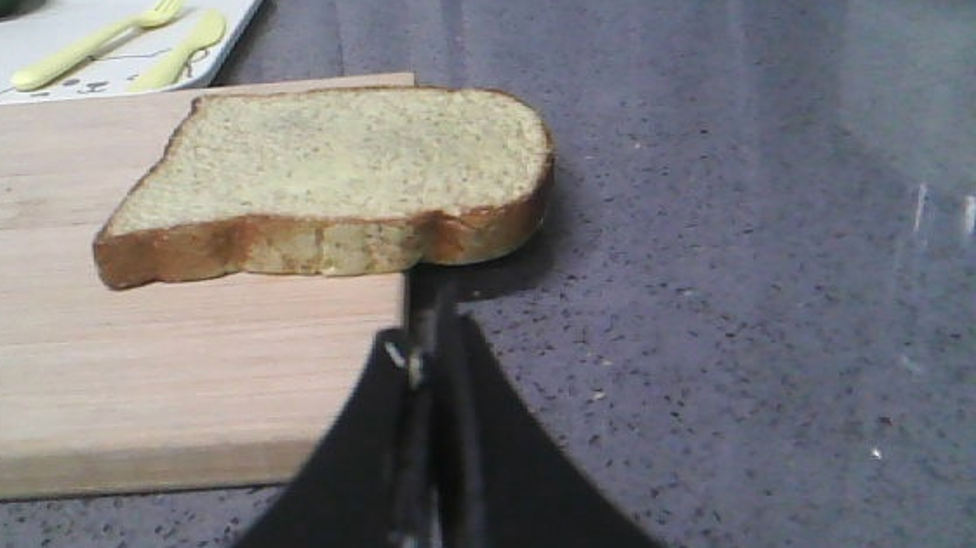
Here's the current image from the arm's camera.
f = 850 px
Prompt: Looking at this photo, what's the depth of the bread slice?
Response: ~279 mm.

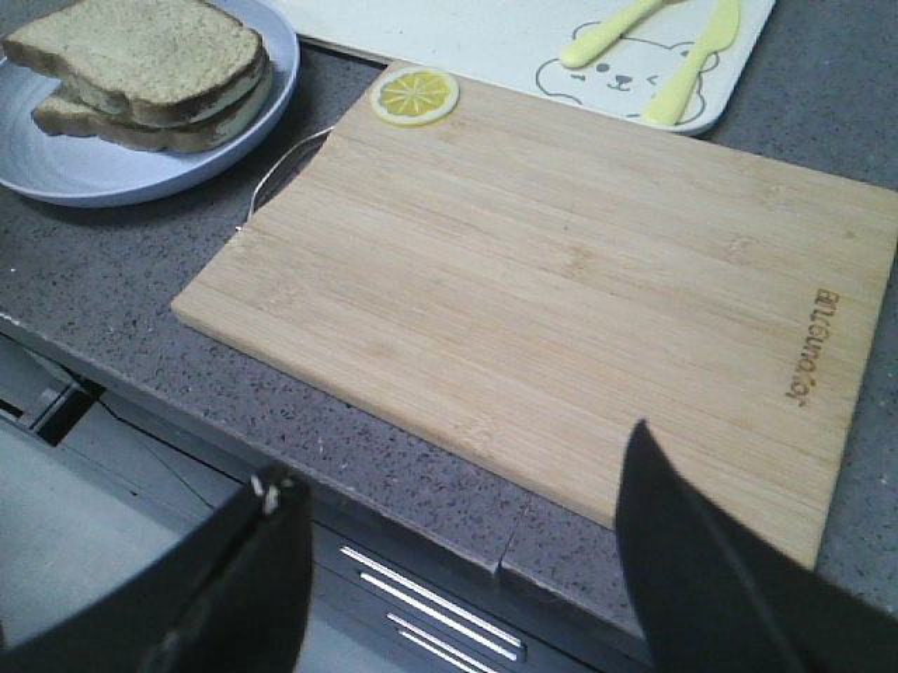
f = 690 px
Prompt: Looking at this photo, what's the depth of the wooden cutting board at x=522, y=276?
Response: ~367 mm.

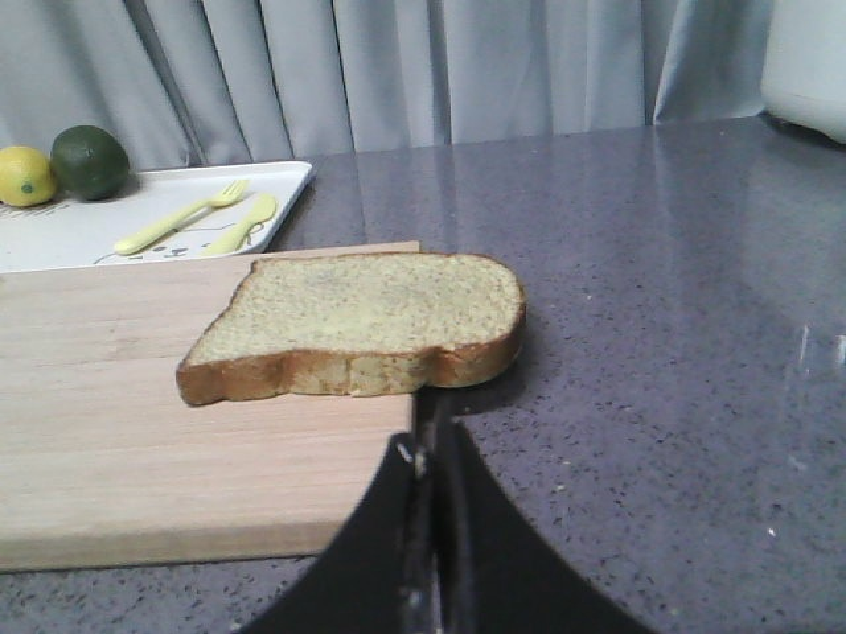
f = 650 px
Prompt: Looking at this photo, what's the depth of the wooden cutting board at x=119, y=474?
Response: ~233 mm.

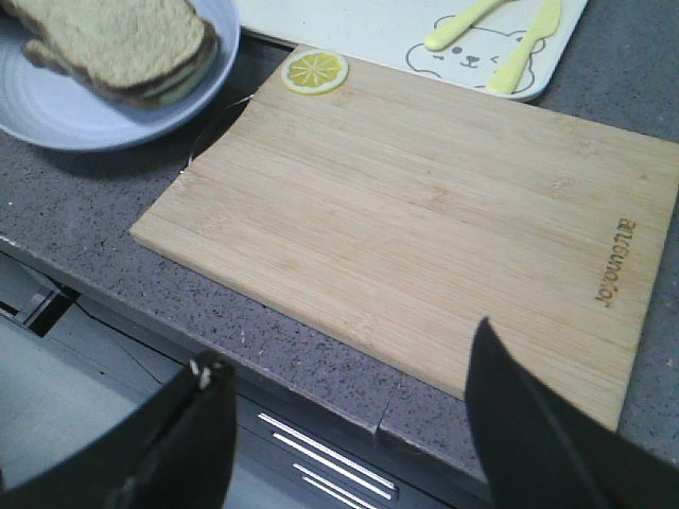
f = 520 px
Prompt: Looking at this photo, what's the depth of the wooden cutting board at x=397, y=207?
Response: ~367 mm.

